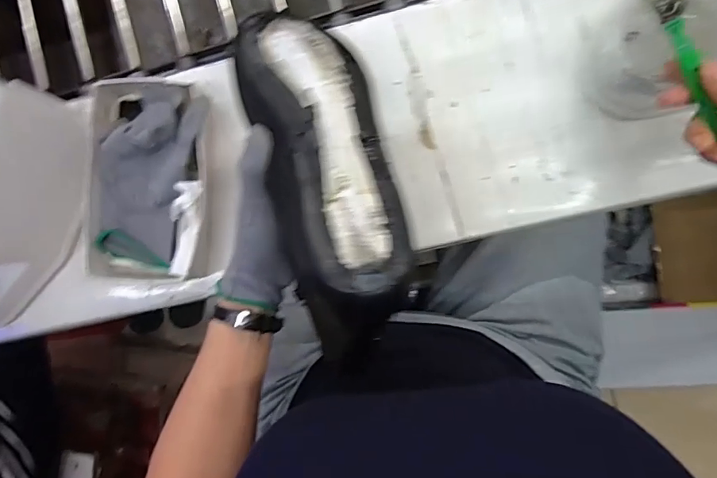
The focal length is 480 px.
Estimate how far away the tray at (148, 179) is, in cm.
46.2
